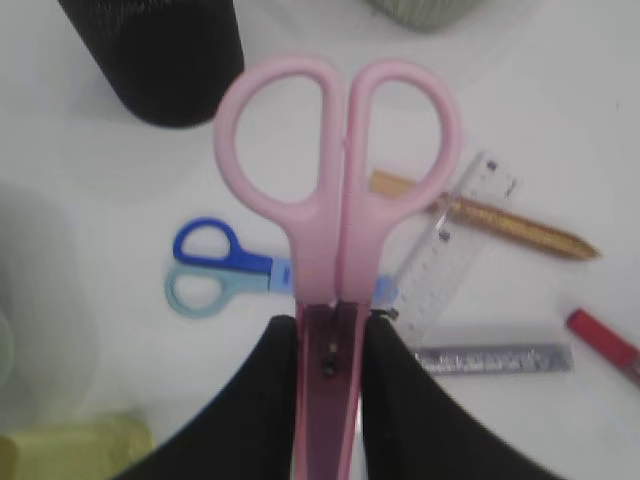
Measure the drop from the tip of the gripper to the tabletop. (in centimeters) The drop is 13.5cm.
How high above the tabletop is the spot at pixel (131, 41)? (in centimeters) It's 7.4cm up.
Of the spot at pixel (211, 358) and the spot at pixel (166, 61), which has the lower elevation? It's the spot at pixel (211, 358).
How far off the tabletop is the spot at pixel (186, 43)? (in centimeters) It's 6.5cm up.
